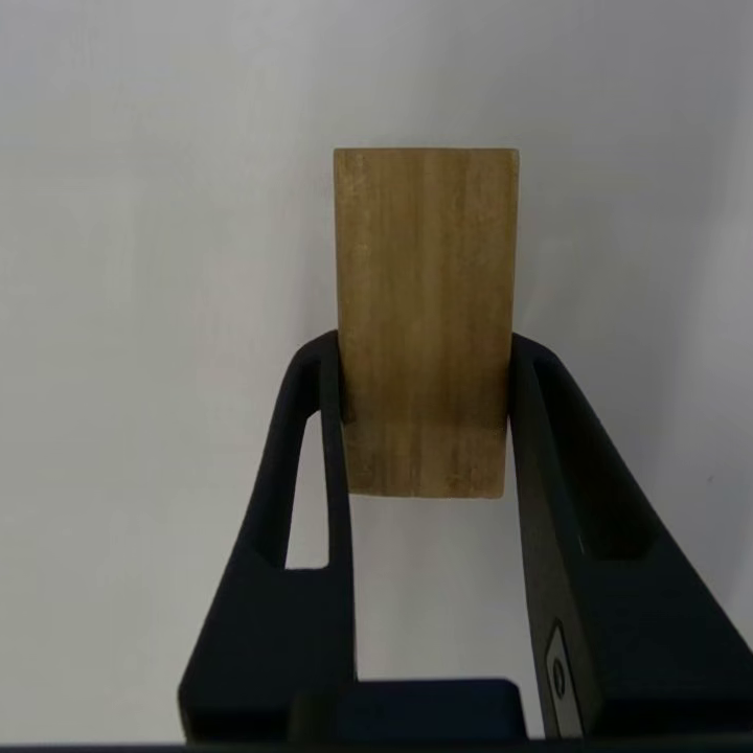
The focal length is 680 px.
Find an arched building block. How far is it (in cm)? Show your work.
Location: (426, 314)
Opposite edges: (426, 149), (426, 497)
Span in pixels = 497 - 149 = 348 px
True span ≈ 5.7 cm
Distance = focal length * true span / span in pixels = 680 * 5.7 / 348 = 11.1 cm
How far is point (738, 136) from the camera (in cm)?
13.2
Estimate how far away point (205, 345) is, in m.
0.15
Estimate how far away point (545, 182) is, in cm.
13.6
